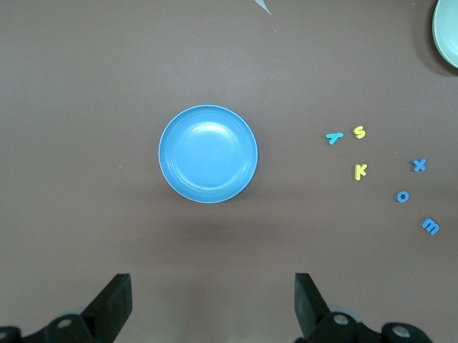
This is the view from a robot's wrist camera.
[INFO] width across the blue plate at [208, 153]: 19.8 centimeters
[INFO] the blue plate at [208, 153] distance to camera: 57.0 centimeters
